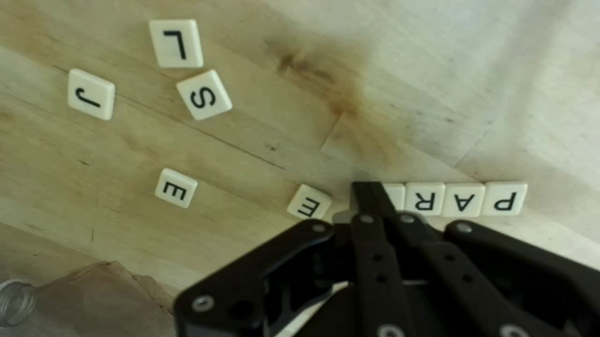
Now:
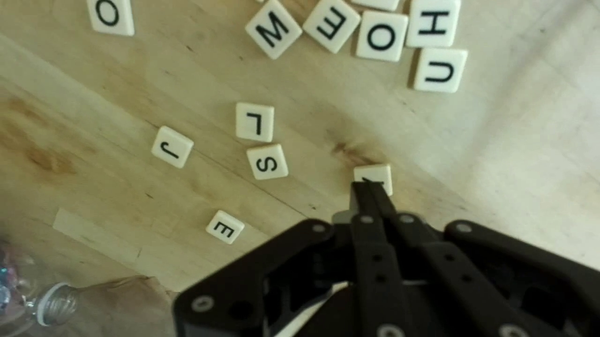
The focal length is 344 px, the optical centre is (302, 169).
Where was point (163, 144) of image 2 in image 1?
[78, 91]
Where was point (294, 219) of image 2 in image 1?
[255, 168]
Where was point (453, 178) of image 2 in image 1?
[430, 81]
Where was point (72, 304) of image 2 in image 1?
[30, 303]
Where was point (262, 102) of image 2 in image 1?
[180, 15]
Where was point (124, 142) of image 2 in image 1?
[38, 98]
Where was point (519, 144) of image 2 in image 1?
[506, 19]
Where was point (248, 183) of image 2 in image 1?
[190, 129]
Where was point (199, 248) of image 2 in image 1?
[156, 219]
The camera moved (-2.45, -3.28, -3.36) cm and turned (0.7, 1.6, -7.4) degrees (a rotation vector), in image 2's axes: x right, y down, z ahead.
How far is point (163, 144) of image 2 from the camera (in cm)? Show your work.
Same point in image 1: (78, 91)
Lens distortion: small
Corrected for the turn = (78, 91) rotated by (-0.7, -1.6, 7.4) degrees = (77, 65)
Shift in x = 77 - 163 = -86 px
Pixels from centre = 77 - 302 = -225 px
Depth = (focal length × move right - pixels from centre × move ahead) / shift = (344 × (-2.45) - (-225) × (-3.36)) / (-86) = (-842.8 - 756) / (-86) = -1598.8 / (-86) = 18.6 cm
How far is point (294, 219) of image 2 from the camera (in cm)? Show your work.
Same point in image 1: (255, 168)
Lens distortion: small
Corrected for the turn = (255, 168) rotated by (-0.7, -1.6, 7.4) degrees = (245, 166)
Shift in y = 166 - 219 = -53 px
Pixels from centre = 166 - 169 = -3 px
Depth = (focal length × move down - pixels from centre × move ahead) / shift = (344 × (-3.28) - (-3) × (-3.36)) / (-53) = (-1128.32 - 10.08) / (-53) = -1138.4 / (-53) = 21.5 cm
